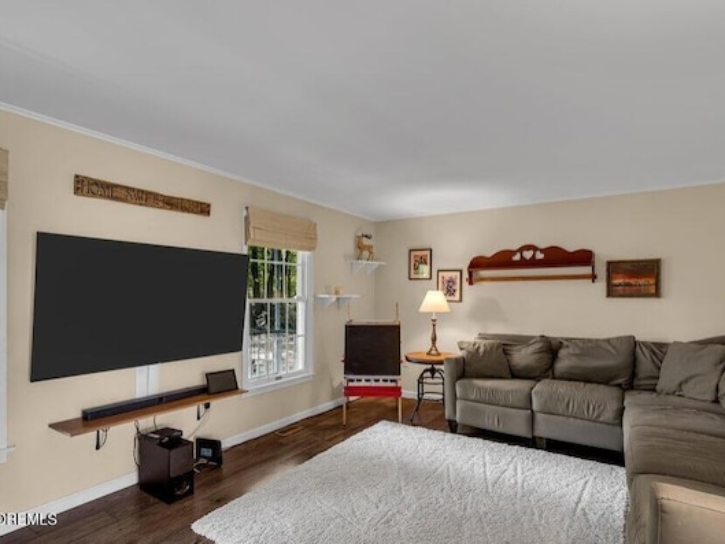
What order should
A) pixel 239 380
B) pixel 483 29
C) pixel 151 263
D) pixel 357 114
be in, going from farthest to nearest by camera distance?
pixel 239 380, pixel 151 263, pixel 357 114, pixel 483 29

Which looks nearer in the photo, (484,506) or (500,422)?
(484,506)

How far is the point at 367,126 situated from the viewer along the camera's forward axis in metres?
2.64

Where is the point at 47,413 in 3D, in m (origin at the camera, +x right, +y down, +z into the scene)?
(-1.93, 0.86, 2.57)

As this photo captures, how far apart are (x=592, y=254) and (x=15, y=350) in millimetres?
4881

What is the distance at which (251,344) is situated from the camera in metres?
3.99

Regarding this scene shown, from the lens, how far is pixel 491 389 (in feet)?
12.8

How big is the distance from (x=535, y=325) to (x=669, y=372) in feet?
4.51

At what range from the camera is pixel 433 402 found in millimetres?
5232

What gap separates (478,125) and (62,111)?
2514mm

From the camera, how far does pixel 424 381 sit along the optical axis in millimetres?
5233

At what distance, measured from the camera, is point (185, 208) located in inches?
132

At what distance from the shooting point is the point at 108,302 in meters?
2.79

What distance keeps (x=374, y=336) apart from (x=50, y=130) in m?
3.25

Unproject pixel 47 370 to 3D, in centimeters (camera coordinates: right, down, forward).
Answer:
(-189, 59, 252)

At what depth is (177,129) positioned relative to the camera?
2.73m

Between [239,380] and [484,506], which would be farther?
[239,380]

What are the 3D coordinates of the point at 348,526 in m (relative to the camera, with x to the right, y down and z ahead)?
(-0.08, 1.49, 2.43)

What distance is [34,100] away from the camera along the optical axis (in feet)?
7.72

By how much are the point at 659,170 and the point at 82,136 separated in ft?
14.5

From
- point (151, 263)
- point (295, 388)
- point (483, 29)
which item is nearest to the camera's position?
point (483, 29)

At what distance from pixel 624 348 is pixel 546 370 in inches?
28.4

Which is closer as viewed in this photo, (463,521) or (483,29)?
(483,29)
